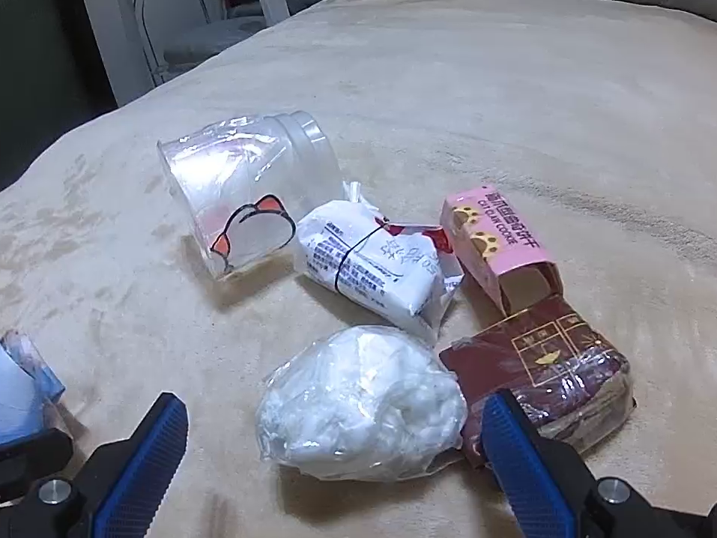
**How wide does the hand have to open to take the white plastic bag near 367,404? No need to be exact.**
6 centimeters

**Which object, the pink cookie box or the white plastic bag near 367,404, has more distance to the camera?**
The pink cookie box

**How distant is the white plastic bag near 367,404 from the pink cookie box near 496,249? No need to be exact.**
8 centimeters

